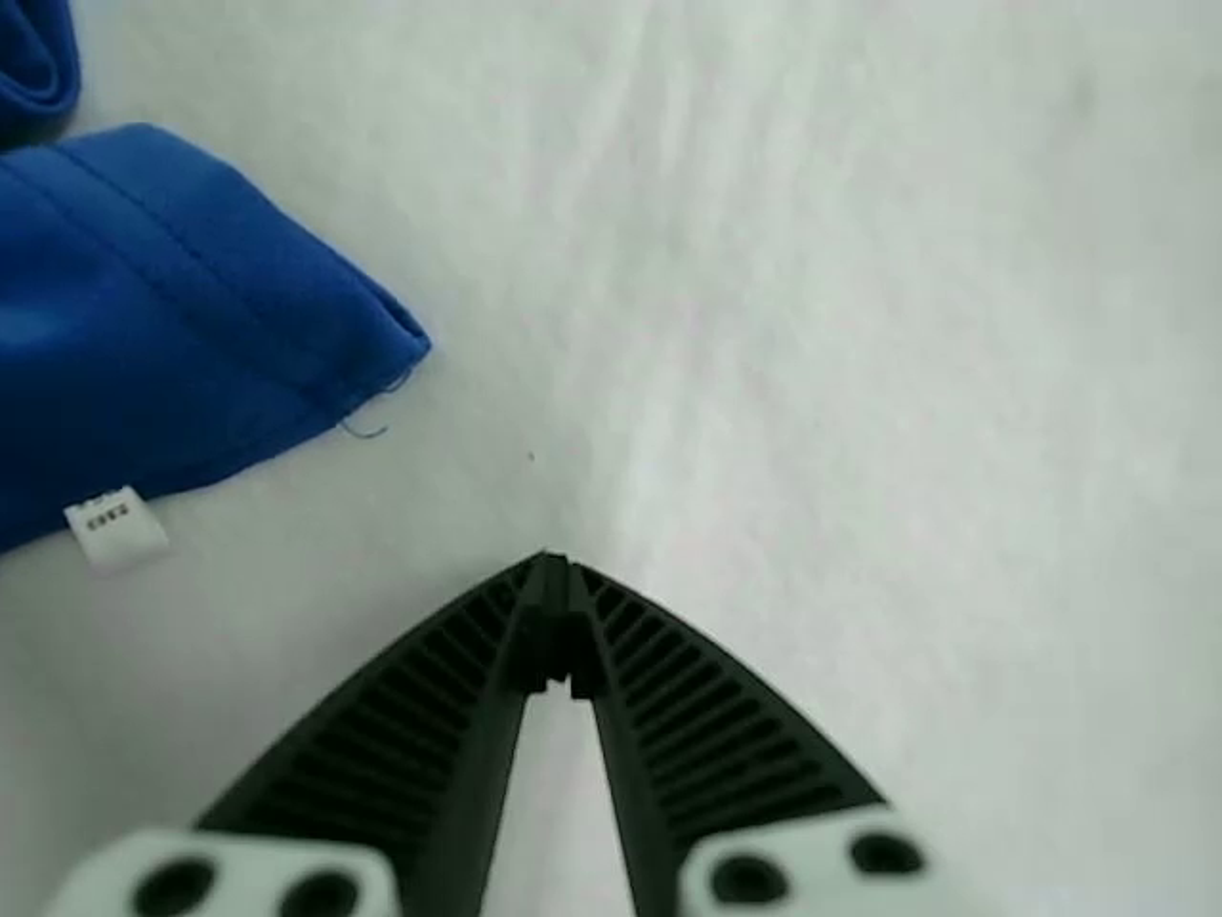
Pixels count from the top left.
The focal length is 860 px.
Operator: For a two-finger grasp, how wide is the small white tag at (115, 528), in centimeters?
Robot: 1.4 centimeters
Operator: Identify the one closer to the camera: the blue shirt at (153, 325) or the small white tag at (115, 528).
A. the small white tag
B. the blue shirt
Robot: B
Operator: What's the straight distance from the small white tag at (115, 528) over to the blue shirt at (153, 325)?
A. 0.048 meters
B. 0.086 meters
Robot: A
